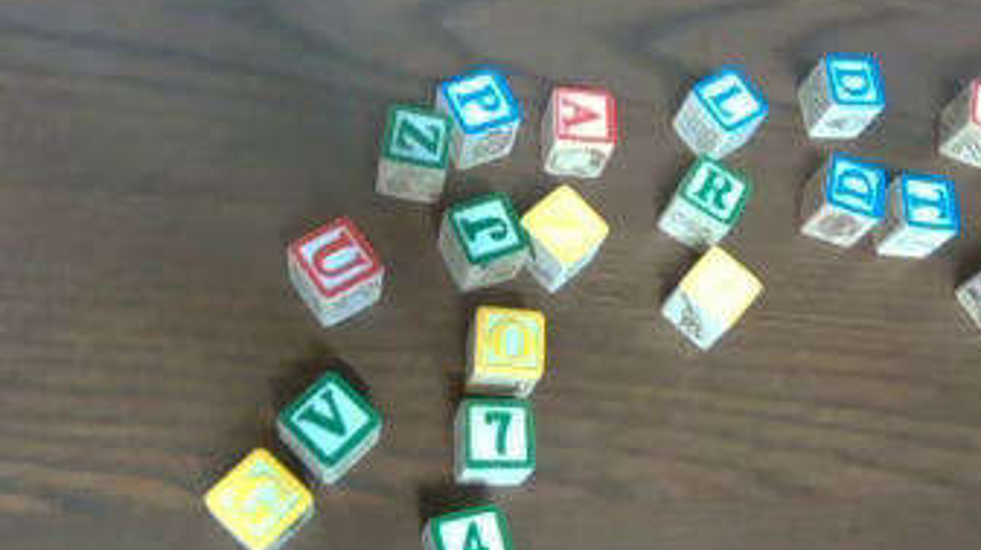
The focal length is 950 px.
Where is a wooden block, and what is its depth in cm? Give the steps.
Position in the image: (260, 501)
Edges: (229, 472), (290, 533)
Size in the image = √((290 − 229)² + (533 − 472)²) = 86 px
Real size ≈ 3.4 cm
Depth = focal length × real size ÷ size in the image = 950 × 3.4 ÷ 86 = 37.6 cm
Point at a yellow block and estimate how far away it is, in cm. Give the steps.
Position in the image: (507, 327)
Edges: (502, 386), (511, 308)
Size in the image = √((511 − 502)² + (386 − 308)²) = 79 px
Real size ≈ 3.4 cm
Depth = focal length × real size ÷ size in the image = 950 × 3.4 ÷ 79 = 40.9 cm
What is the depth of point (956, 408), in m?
0.480
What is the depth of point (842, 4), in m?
0.543
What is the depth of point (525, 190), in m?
0.463
